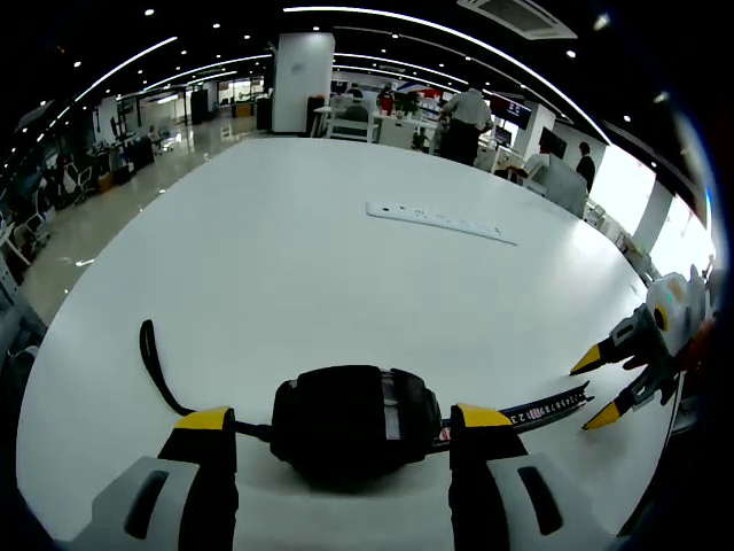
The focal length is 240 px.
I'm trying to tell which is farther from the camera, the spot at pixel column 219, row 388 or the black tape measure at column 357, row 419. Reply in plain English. The spot at pixel column 219, row 388 is deeper.
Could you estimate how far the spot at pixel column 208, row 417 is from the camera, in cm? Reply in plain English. The depth is 8.1 cm.
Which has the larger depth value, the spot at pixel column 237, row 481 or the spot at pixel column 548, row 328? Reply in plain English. The spot at pixel column 548, row 328 is further away.
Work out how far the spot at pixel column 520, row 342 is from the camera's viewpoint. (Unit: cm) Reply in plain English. 22.6 cm.
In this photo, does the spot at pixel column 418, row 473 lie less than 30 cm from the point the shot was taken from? yes
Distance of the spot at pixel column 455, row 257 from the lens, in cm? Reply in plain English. It's about 31.8 cm away.
